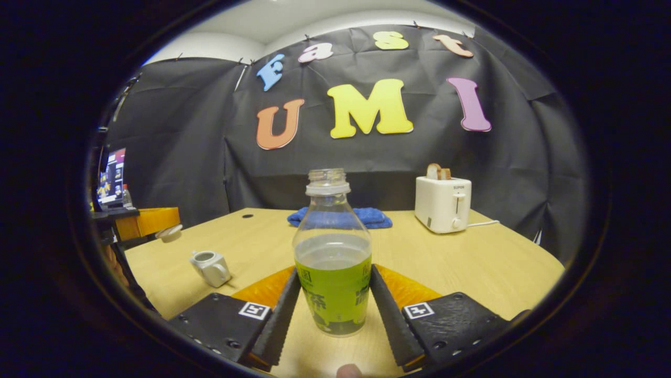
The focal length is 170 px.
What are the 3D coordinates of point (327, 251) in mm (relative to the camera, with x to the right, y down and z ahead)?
(-6, 43, 103)

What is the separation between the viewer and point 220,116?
795 millimetres

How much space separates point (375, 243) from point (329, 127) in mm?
527

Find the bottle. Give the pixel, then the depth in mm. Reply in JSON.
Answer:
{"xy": [332, 252], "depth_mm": 102}

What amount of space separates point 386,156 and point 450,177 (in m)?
0.252

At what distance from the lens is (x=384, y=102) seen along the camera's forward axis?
0.545 m

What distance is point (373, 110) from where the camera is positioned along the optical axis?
0.566 metres

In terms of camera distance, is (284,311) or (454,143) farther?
(454,143)

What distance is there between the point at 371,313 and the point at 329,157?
0.600m

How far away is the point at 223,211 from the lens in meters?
0.849

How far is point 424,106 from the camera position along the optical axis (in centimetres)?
48.8

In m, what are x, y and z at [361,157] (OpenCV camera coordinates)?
(0.092, -0.148, 0.606)

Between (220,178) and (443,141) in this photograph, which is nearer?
(443,141)

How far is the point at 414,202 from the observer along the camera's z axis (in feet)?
1.921

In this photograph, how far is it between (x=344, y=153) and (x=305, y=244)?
56.4 cm

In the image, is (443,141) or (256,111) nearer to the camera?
(443,141)

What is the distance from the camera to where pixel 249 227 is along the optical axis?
0.515 metres

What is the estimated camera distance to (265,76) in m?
0.766

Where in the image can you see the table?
(472, 262)
